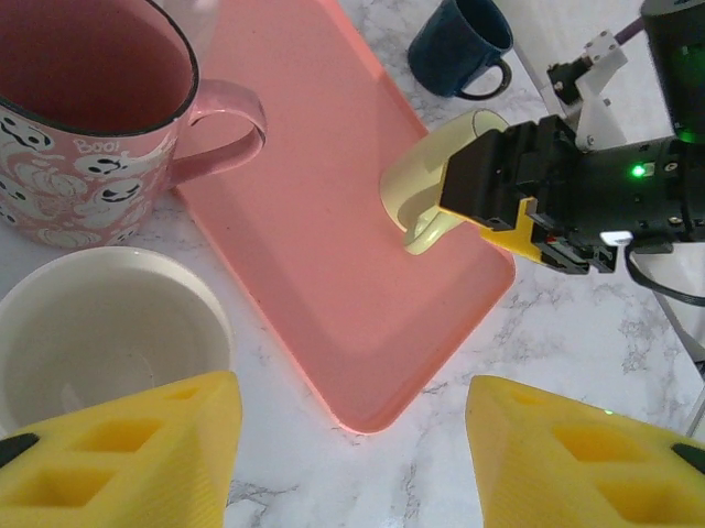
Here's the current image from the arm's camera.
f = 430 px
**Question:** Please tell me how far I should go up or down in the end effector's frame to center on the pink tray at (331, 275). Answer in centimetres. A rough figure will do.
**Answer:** Down: 10 centimetres

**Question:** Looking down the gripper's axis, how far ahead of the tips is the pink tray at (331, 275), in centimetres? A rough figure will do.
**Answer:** Approximately 21 centimetres

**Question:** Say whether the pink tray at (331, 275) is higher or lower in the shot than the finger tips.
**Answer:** Higher

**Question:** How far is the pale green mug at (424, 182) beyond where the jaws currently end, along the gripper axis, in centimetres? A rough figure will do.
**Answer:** Approximately 27 centimetres

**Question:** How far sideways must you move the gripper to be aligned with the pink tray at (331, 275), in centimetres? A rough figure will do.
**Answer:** Left: 2 centimetres

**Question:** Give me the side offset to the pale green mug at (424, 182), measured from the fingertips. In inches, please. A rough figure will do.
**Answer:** Right: 2 inches

